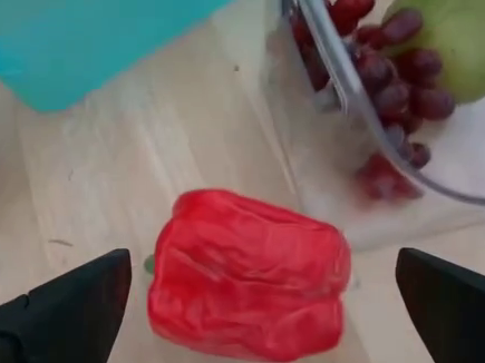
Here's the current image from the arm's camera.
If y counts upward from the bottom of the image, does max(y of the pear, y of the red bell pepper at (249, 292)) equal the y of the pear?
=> yes
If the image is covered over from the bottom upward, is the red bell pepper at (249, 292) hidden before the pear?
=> yes
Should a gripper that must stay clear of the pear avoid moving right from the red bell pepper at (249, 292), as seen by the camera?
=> yes
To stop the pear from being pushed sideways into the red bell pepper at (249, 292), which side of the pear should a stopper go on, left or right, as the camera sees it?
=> left
